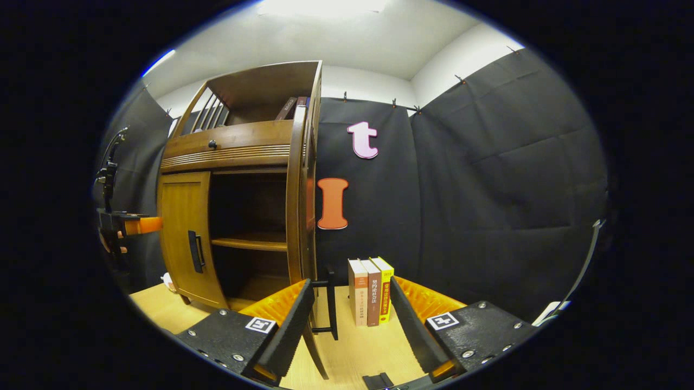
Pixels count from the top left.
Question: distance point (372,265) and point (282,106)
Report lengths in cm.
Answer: About 99.5 centimeters.

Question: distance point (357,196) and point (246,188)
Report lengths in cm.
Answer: About 59.8 centimeters.

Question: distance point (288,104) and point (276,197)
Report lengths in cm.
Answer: About 50.1 centimeters.

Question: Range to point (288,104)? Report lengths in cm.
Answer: Point (288,104) sits about 64.4 centimeters away.

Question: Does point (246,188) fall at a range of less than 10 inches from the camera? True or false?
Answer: False

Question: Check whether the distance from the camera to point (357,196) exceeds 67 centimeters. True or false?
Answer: True

